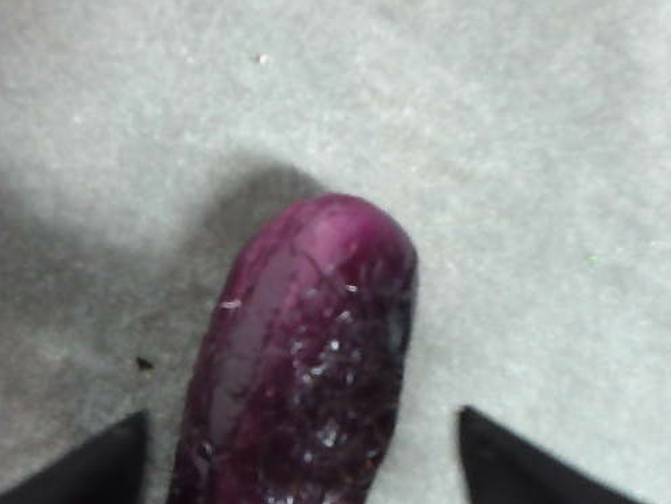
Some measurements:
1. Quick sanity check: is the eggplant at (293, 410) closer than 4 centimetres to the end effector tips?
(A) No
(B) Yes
B
